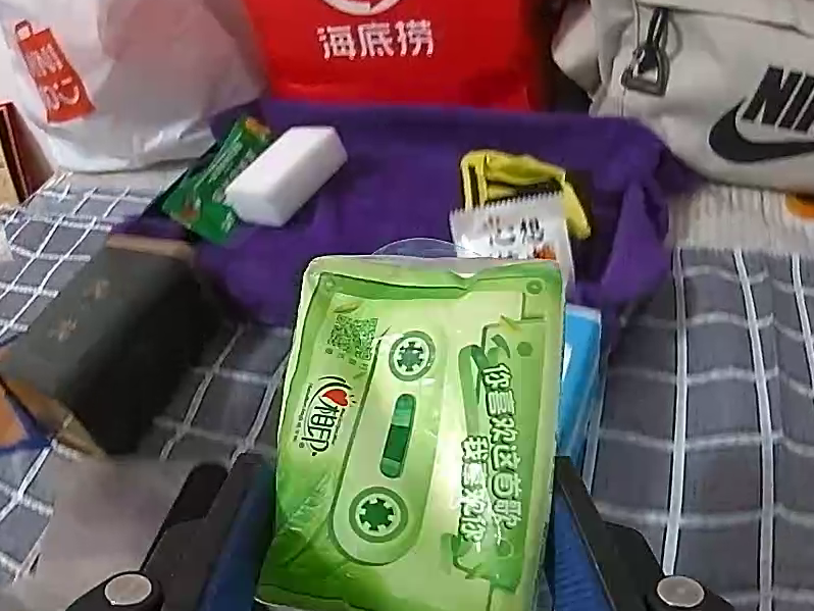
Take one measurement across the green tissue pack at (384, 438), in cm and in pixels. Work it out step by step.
True size ~ 4.9 cm
Edges: (280, 425), (553, 460)
Apparent size = sqrt((553 - 280)**2 + (460 - 425)**2) = 275 px
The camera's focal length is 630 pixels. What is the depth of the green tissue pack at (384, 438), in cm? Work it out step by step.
Distance from the camera = focal length * true size / apparent size = 630 * 4.9 / 275 = 11.2 cm
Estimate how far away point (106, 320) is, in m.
0.31
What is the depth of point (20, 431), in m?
0.34
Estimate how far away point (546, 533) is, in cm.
9.7
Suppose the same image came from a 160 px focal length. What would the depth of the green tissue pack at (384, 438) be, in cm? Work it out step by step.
Distance from the camera = focal length * true size / apparent size = 160 * 4.9 / 275 = 2.9 cm
